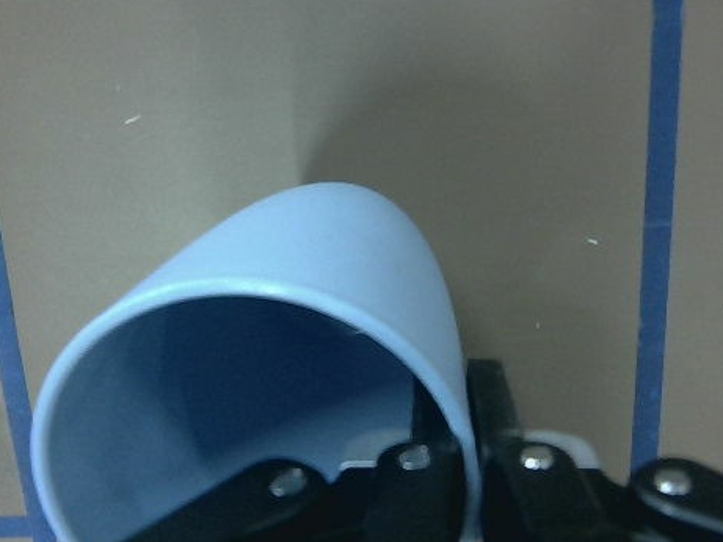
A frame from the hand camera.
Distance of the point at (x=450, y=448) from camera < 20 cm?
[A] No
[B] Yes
B
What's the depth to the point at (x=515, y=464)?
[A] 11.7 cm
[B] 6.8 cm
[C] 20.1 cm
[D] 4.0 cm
A
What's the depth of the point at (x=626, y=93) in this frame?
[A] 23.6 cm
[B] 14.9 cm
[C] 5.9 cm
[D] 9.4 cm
A
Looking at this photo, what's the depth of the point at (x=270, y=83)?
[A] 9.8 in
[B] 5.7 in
A
